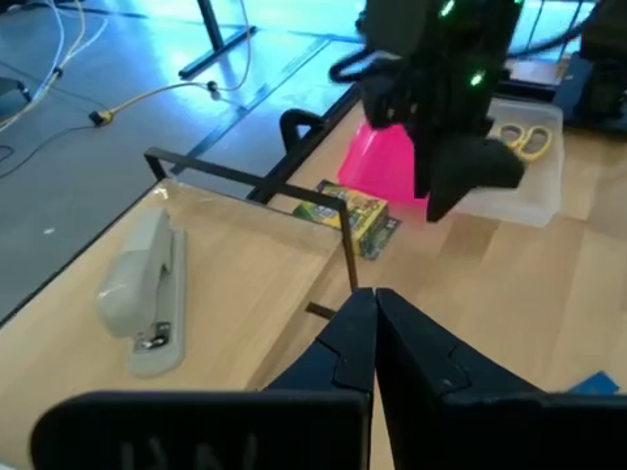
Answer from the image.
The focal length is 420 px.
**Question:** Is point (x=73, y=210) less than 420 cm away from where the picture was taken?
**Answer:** Yes

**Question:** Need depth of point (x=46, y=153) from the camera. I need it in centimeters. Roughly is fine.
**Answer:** 244 cm

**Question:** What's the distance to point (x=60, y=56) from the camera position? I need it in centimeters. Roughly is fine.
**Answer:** 336 cm

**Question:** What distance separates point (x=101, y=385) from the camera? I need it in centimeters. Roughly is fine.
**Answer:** 27 cm

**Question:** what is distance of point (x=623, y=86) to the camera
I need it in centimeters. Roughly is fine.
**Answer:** 55 cm

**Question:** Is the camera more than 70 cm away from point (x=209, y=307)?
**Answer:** No

